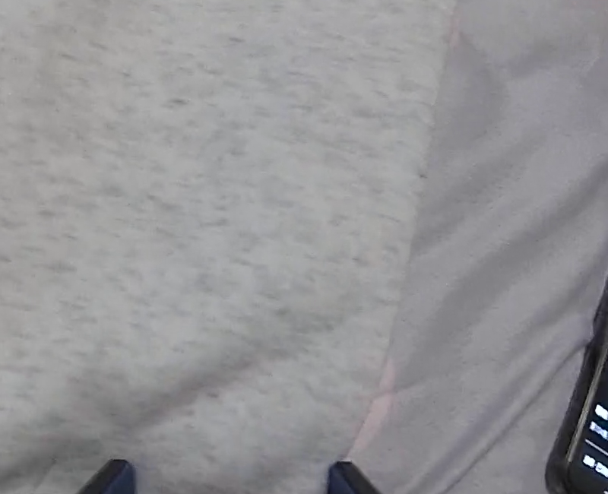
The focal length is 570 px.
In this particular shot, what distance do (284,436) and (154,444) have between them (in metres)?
0.03

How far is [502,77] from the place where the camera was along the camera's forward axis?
21.0cm

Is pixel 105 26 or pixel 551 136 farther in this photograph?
pixel 551 136

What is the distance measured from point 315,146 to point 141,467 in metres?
0.11

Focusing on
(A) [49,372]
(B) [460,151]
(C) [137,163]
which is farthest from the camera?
(B) [460,151]

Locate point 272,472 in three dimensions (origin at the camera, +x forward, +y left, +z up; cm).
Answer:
(13.9, 0.7, -5.8)

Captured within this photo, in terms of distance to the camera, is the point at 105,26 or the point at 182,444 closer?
the point at 182,444

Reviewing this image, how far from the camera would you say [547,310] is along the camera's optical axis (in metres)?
0.18

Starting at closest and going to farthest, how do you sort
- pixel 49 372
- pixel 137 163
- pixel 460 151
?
pixel 49 372
pixel 137 163
pixel 460 151

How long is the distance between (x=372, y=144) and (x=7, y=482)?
149 mm

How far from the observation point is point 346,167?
0.18 m

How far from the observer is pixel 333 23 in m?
0.20

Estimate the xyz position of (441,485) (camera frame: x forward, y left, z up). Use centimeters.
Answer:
(15.8, -4.3, -7.0)

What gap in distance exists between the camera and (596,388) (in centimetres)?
17.4

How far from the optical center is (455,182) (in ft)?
0.62

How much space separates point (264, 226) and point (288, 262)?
0.01m

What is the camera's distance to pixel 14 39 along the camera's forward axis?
0.534 ft

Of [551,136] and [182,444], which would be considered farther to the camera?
[551,136]

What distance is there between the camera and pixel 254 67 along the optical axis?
0.595 feet

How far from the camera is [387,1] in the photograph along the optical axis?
8.10 inches

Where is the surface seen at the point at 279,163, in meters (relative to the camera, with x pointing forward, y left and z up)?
(0.172, 0.007, 0.025)
